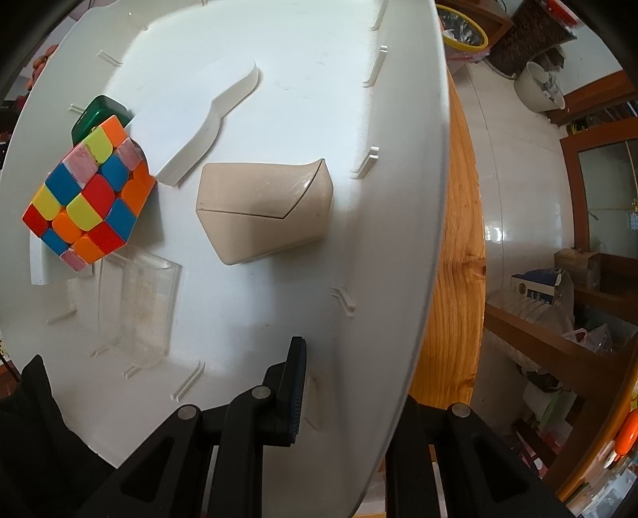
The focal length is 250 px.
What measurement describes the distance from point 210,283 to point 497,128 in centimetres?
115.2

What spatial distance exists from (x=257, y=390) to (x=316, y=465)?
1.80 inches

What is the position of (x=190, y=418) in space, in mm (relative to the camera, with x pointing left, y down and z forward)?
(43, 44, 62)

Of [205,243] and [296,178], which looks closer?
[296,178]

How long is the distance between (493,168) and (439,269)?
93.1cm

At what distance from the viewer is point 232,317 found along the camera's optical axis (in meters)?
0.14

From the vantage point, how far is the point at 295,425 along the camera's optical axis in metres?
0.07

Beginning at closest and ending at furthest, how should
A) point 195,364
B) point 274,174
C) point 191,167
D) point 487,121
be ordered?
point 274,174, point 191,167, point 195,364, point 487,121

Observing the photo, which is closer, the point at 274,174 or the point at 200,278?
the point at 274,174

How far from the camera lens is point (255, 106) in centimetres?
11.1

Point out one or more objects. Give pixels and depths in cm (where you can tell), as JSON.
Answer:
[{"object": "clear box", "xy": [137, 303]}, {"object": "white bin", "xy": [402, 239]}, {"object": "colourful puzzle cube", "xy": [89, 189]}, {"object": "beige case", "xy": [265, 208], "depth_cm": 9.9}]

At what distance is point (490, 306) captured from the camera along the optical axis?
2.065ft

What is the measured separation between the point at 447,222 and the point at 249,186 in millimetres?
110

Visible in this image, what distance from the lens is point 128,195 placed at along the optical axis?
0.10 meters

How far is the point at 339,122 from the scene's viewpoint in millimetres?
111

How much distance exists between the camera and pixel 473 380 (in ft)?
0.48

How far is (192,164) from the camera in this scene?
0.12 m

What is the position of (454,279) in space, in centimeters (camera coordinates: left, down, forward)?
(-8.0, -0.1, 13.4)
